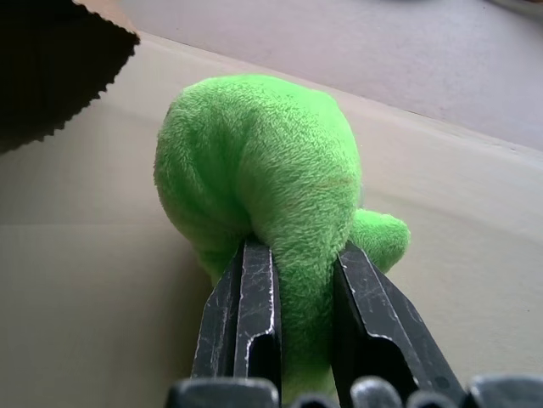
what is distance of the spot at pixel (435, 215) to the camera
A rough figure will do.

About 6 in

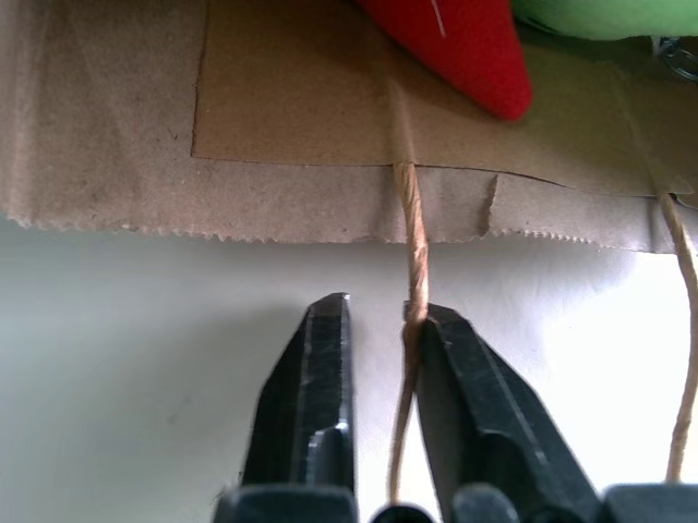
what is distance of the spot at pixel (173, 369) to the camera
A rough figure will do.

About 4 in

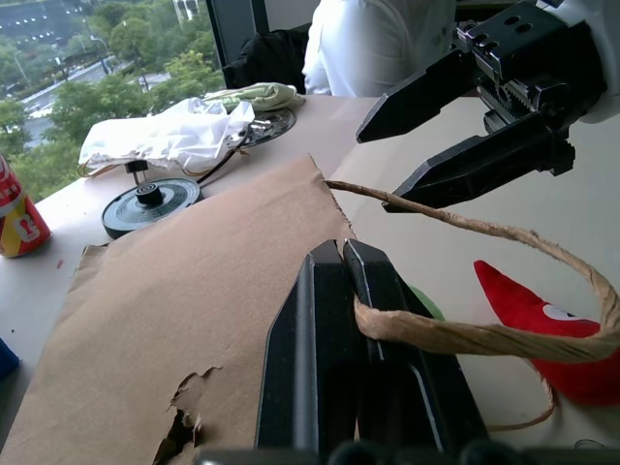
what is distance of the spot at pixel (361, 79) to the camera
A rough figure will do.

About 32 in

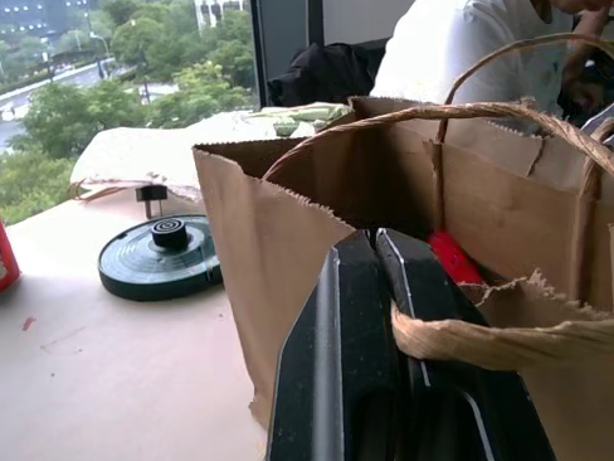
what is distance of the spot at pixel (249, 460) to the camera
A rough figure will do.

About 11 in

